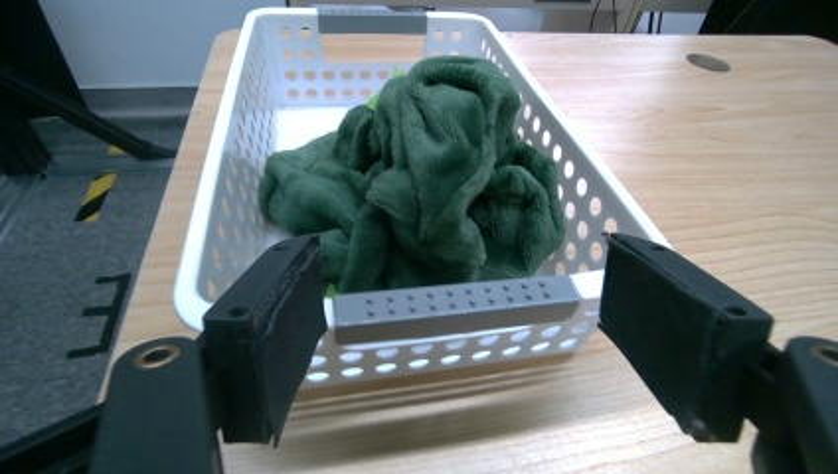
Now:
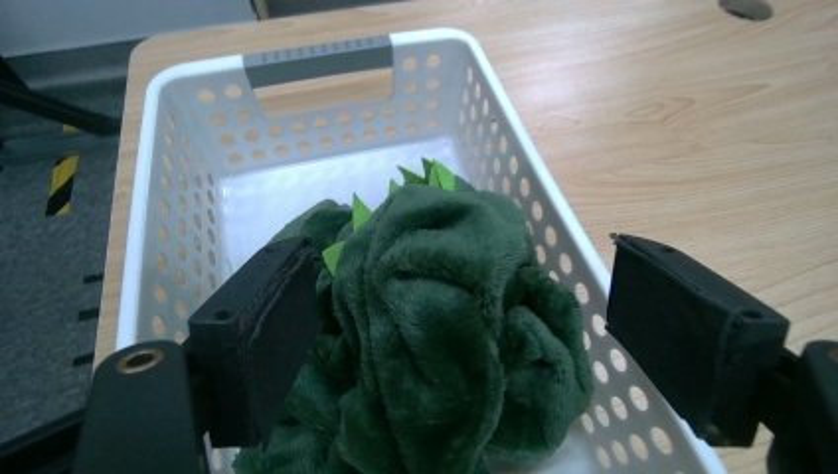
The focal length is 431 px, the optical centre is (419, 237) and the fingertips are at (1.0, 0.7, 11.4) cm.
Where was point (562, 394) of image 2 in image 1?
[538, 219]
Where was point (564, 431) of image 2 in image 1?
[539, 254]
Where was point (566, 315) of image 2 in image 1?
[545, 169]
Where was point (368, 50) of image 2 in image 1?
[410, 17]
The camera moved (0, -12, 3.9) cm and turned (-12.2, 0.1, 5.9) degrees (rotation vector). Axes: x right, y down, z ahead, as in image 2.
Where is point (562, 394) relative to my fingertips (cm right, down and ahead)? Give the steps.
Match in image 1: (538, 219)
Lens distortion: small
Corrected for the turn = (538, 219) rotated by (12.2, -0.1, -5.9) degrees = (534, 112)
Shift in y = 112 - 394 = -282 px
Pixels from centre = 112 - 237 = -125 px
Depth = (focal length · move down - pixels from centre · move ahead) / shift = (431 · (-12) - (-125) · 3.9) / (-282) = (-5172 - (-487.5)) / (-282) = -4684.5 / (-282) = 16.6 cm
Right of the camera = (x - centre x) · depth / focal length = (562 - 419) · 16.6 / 431 = 5.5 cm
Down from the camera = (y - centre y) · depth / focal length = (394 - 237) · 16.6 / 431 = 6.0 cm
From the fingertips = (right, down, depth) - fingertips = (5.5, 6.0, 16.6) - (1.0, 0.7, 11.4) = (4.5, 5.3, 5.2) cm
Would the fingertips close on that exact spot? no
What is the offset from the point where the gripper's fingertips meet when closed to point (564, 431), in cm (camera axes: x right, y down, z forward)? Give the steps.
Match in image 1: (539, 254)
Lens distortion: small
Corrected for the turn = (539, 254) rotated by (12.2, -0.1, -5.9) degrees = (537, 149)
Shift in y = 149 - 431 = -282 px
Pixels from centre = 149 - 237 = -88 px
Depth = (focal length · move down - pixels from centre · move ahead) / shift = (431 · (-12) - (-88) · 3.9) / (-282) = (-5172 - (-343.2)) / (-282) = -4828.8 / (-282) = 17.1 cm
Right of the camera = (x - centre x) · depth / focal length = (564 - 419) · 17.1 / 431 = 5.8 cm
Down from the camera = (y - centre y) · depth / focal length = (431 - 237) · 17.1 / 431 = 7.7 cm
From the fingertips = (right, down, depth) - fingertips = (5.8, 7.7, 17.1) - (1.0, 0.7, 11.4) = (4.8, 7.0, 5.7) cm
Would the fingertips close on that exact spot? no
